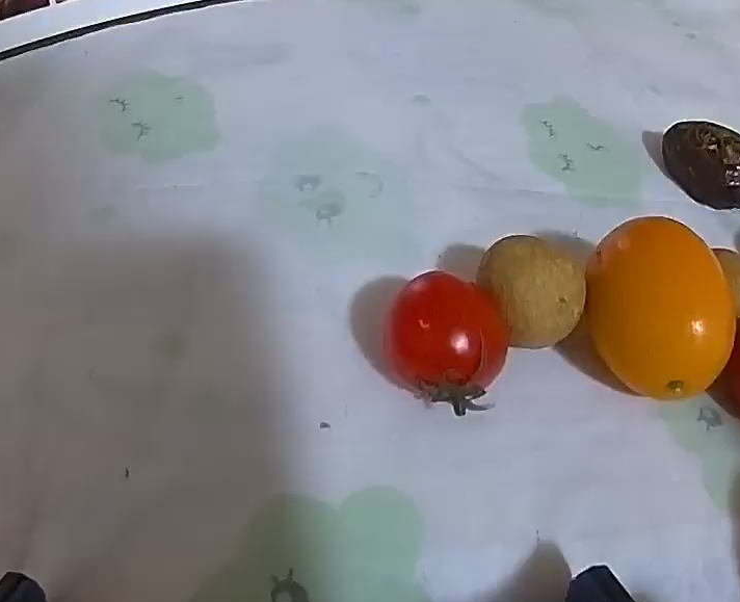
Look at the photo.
* **range delta point 307,118 minus point 512,302:** 0.081 meters.
* **the yellow-orange tomato at 660,305 z distance from camera:** 0.129 meters.
* **point 418,112 range from camera:** 0.228 meters.
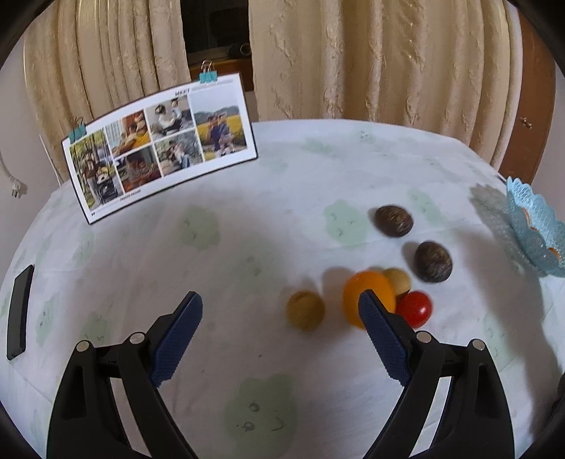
* **range delta point 232,230 minus the orange at 369,281:** 0.084 meters.
* **the red tomato at 415,309 z distance from camera:** 0.126 meters.
* **the tablecloth at 247,254 range from camera:** 0.195 meters.
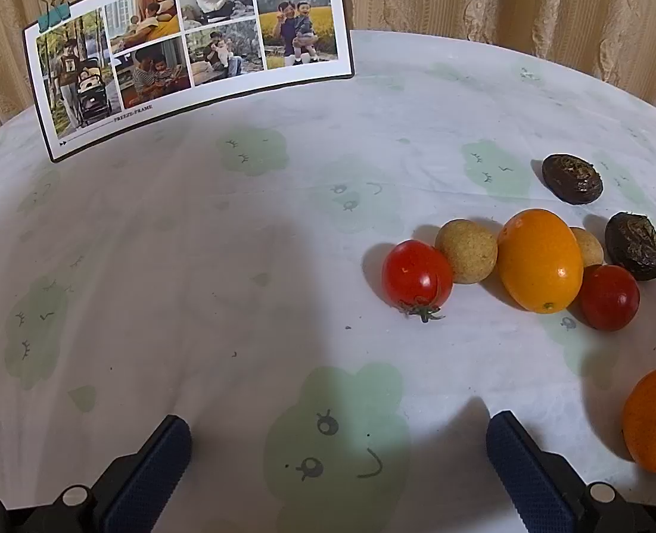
* **range delta point 515,177 minus point 311,253:** 0.043 meters.
* **the clipped family photo collage at 189,45 z distance from camera:** 0.262 meters.
* **point 351,521 range from camera:** 0.088 meters.
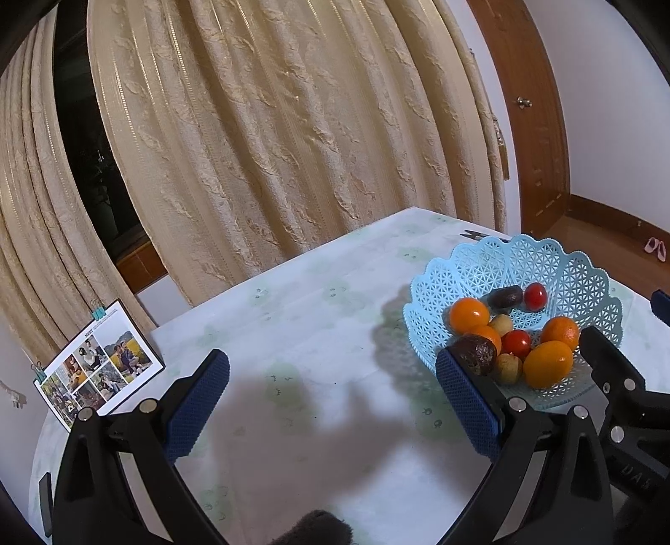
* **range delta point 213,299 minus point 541,242:** 0.226 meters.
* **point 284,291 z distance from camera:** 0.436 meters.
* **point 329,256 range from camera:** 0.484 meters.
